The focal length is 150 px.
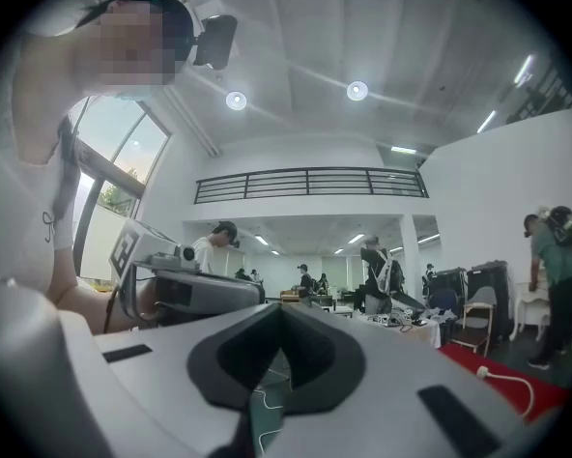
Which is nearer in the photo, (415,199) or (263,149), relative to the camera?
(415,199)

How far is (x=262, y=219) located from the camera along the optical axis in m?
3.083

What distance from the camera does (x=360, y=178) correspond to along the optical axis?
117.31 inches

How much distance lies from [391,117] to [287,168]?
3.188 m

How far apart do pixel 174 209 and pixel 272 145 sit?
282.7 centimetres

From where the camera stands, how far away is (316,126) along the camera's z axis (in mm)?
3301

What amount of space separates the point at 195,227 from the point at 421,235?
264.01 inches

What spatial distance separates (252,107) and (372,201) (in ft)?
11.364

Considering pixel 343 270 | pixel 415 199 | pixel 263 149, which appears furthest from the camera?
pixel 343 270

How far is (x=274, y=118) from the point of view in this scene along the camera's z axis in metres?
3.204

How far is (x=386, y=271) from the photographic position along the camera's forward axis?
1419mm

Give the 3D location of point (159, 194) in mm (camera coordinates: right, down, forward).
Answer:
(-2598, -729, 2452)

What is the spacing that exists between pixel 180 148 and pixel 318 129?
3.452m

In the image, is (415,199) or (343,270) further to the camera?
(343,270)

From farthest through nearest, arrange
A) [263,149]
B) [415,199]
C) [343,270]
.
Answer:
[343,270]
[263,149]
[415,199]

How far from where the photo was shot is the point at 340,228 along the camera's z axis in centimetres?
364.8

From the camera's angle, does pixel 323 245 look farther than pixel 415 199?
Yes

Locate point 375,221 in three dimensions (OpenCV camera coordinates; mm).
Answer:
(2186, -192, 3242)

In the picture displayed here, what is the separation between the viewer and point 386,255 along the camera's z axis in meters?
1.524

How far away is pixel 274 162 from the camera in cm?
332.3

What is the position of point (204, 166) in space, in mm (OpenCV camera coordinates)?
(-2290, -1763, 3658)

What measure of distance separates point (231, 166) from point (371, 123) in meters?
3.822

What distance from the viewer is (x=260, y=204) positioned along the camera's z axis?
118.43 inches
